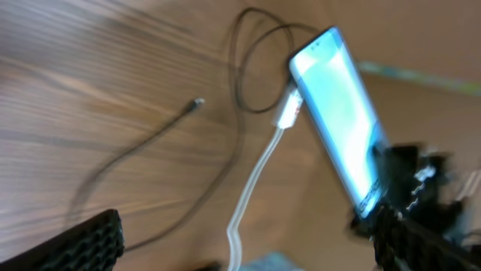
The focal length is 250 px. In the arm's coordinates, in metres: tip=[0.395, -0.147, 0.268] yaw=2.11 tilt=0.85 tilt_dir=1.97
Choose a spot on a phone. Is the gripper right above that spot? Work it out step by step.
Phone: at (325, 74)
Where the gripper would land: (41, 72)
Error right in the picture ≈ 0.143 m
Error up in the picture ≈ 0.017 m
Picture right, in the arm's axes = (cos(yaw), sin(yaw)) = (cos(2.11), sin(2.11)) = (-0.513, 0.858)
Picture up, in the arm's axes = (-sin(yaw), cos(yaw)) = (-0.858, -0.513)
Move = error right * picture right + error up * picture up = 0.143 * (-0.513, 0.858) + 0.017 * (-0.858, -0.513) = (-0.088, 0.114) m
Goal = tip + move = (0.395, -0.147) + (-0.088, 0.114) = (0.307, -0.033) m
Distance to move = sqrt((-0.088)^2 + 0.114^2) = 0.144 m
Lined up (within 0.02 m)? 0.144 >= 0.02, so no
